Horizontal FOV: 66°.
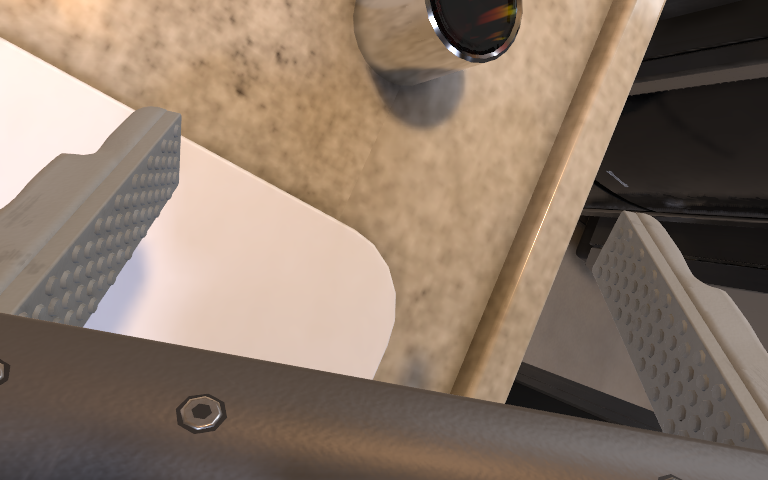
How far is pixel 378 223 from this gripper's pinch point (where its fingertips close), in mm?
123

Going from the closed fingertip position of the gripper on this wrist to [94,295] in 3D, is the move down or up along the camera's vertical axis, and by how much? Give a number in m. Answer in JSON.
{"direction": "down", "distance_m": 0.021}

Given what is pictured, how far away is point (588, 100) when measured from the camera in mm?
320

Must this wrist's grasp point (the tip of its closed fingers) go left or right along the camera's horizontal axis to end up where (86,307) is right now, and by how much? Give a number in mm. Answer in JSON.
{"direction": "left", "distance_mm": 56}

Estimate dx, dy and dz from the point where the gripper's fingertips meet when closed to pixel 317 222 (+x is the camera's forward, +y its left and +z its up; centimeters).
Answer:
(9.7, 3.2, -0.4)

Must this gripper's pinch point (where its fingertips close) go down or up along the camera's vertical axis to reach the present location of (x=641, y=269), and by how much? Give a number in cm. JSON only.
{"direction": "down", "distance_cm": 1.8}

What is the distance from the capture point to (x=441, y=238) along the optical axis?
29.4 cm

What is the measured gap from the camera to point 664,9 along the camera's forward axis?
829 mm

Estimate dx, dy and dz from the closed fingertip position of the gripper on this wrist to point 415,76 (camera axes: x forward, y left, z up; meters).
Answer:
(0.105, -0.009, 0.060)

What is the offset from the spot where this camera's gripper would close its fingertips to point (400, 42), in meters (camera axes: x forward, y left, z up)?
(0.086, -0.002, 0.068)

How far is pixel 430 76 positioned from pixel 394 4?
0.116ft

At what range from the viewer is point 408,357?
291 millimetres

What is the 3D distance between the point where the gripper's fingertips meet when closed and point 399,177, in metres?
0.128

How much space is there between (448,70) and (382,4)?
0.122 ft

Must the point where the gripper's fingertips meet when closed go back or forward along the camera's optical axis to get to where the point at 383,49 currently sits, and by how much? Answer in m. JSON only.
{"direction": "forward", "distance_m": 0.097}

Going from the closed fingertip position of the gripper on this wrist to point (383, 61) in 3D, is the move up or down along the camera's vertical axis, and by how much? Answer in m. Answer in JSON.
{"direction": "up", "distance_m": 0.065}

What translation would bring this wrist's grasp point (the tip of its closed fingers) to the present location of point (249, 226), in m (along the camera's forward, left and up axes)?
(0.082, 0.057, -0.006)

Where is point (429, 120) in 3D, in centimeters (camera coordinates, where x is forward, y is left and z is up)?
(28.4, -2.2, 5.7)

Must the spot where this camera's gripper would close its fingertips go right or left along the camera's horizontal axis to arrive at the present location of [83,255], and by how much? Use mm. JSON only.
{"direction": "left", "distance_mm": 55}

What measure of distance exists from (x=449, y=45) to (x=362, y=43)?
0.051 meters
